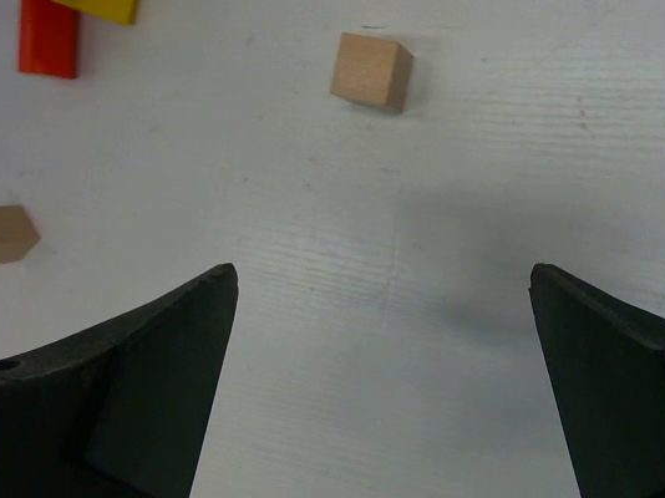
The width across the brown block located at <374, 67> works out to 3.0 centimetres.
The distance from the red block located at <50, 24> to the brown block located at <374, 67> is 19.3 centimetres.
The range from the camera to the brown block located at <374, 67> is 18.9 centimetres.
